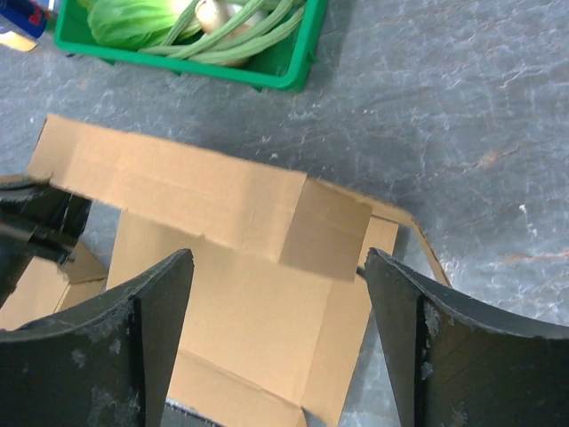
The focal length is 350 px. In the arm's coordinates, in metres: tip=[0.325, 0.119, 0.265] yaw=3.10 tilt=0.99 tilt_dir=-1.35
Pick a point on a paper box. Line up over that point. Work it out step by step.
Paper box: at (277, 237)
Going straight down, the gripper lands at: (331, 246)
Error right in the picture ≈ -0.025 m
Error up in the picture ≈ 0.007 m
Picture right, in the arm's axes = (cos(yaw), sin(yaw)) = (cos(3.10), sin(3.10)) = (-0.999, 0.042)
Picture up, in the arm's axes = (-sin(yaw), cos(yaw)) = (-0.042, -0.999)
Move = error right * picture right + error up * picture up = -0.025 * (-0.999, 0.042) + 0.007 * (-0.042, -0.999) = (0.025, -0.008) m
Target = tip + move = (0.325, 0.119) + (0.025, -0.008) = (0.350, 0.111) m
Length of the move = sqrt(0.025^2 + (-0.008)^2) = 0.026 m
Lined up already (within 0.02 m)? 0.026 >= 0.02, so no
